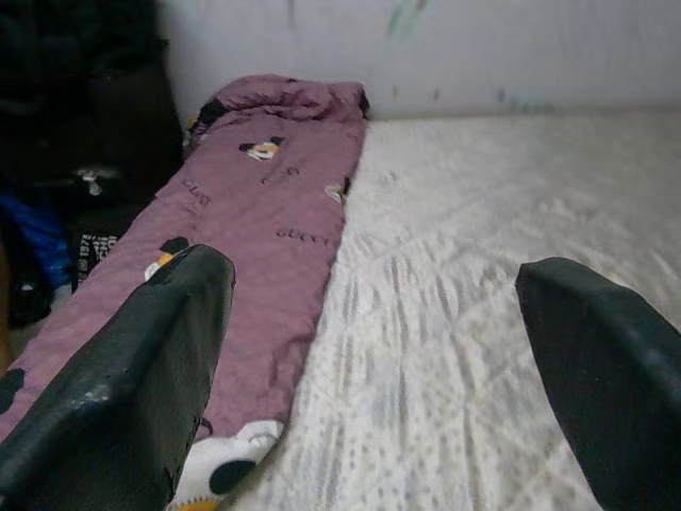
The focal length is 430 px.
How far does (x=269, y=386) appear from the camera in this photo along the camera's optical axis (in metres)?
0.501

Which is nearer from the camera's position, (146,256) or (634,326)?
(634,326)

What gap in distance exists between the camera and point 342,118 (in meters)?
1.193

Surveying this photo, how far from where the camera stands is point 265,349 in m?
0.549

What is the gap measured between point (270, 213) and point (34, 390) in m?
0.461

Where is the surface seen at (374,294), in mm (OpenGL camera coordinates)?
(51, -68, -666)

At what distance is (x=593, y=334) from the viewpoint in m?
0.073

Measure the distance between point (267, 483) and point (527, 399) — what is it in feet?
0.990

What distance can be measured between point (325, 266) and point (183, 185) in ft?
1.441

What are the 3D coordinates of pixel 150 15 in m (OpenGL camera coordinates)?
(-0.460, 0.568, -1.043)

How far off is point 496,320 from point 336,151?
0.603 m

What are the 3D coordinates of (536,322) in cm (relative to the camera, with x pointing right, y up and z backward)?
(4.3, -1.6, -9.5)

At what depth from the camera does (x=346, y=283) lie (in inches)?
27.18

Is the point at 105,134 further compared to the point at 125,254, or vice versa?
the point at 105,134

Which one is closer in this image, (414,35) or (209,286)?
(209,286)

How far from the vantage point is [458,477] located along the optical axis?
430 millimetres

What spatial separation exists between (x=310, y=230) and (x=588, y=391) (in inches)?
28.32

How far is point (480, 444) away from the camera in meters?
0.456

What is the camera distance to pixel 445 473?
0.435 metres

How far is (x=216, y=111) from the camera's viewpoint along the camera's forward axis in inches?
49.83

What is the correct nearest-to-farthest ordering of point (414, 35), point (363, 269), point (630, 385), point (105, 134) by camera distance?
point (630, 385) → point (363, 269) → point (105, 134) → point (414, 35)

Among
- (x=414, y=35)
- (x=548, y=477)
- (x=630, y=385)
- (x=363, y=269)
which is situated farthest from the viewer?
(x=414, y=35)

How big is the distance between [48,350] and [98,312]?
0.271ft
